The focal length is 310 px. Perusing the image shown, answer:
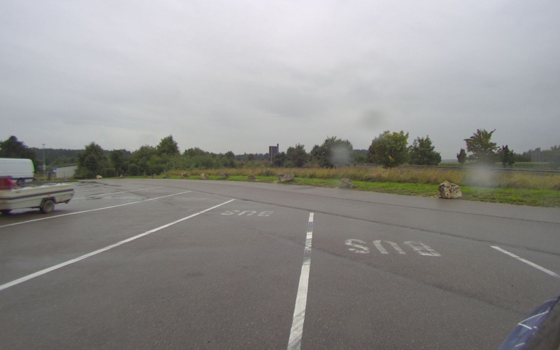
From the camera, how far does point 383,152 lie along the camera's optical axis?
45956 millimetres

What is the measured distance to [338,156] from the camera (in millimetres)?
64821

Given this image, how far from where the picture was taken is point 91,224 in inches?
296

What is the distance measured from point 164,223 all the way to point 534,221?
9.36m

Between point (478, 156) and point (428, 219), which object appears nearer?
point (428, 219)

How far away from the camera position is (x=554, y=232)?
6792 millimetres

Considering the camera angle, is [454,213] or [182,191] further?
[182,191]

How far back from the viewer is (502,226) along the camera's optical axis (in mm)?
7288

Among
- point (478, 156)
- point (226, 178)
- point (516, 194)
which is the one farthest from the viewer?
point (478, 156)

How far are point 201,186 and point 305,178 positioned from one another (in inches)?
292

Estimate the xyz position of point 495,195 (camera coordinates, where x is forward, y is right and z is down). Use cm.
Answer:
(1229, 860, 78)

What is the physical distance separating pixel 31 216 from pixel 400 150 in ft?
147

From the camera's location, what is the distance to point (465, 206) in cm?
1055

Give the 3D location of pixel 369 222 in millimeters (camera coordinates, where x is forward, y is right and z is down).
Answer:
(8030, 2331, 1188)

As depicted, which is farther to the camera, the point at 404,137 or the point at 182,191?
the point at 404,137

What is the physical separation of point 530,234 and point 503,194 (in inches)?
270

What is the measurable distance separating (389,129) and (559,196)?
36855mm

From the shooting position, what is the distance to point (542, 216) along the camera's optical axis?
8509 mm

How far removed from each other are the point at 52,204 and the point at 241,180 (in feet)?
56.1

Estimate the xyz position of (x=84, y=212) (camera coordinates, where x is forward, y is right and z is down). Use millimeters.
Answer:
(9361, -5906, 1083)

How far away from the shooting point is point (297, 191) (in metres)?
16.0

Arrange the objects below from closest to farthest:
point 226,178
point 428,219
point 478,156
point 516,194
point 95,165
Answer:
point 428,219 < point 516,194 < point 226,178 < point 478,156 < point 95,165

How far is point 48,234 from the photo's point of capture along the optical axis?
6.31 metres
